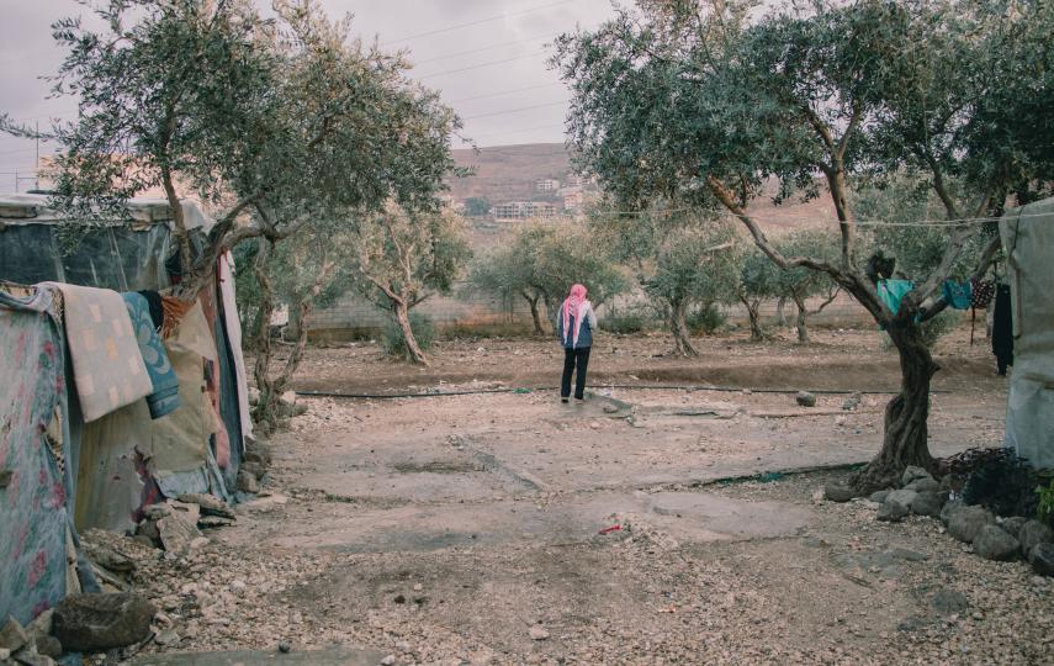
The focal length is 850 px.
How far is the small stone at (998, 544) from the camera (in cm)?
596.1
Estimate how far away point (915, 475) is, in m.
7.699
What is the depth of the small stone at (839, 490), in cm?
784.0
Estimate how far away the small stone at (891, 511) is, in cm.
701.6
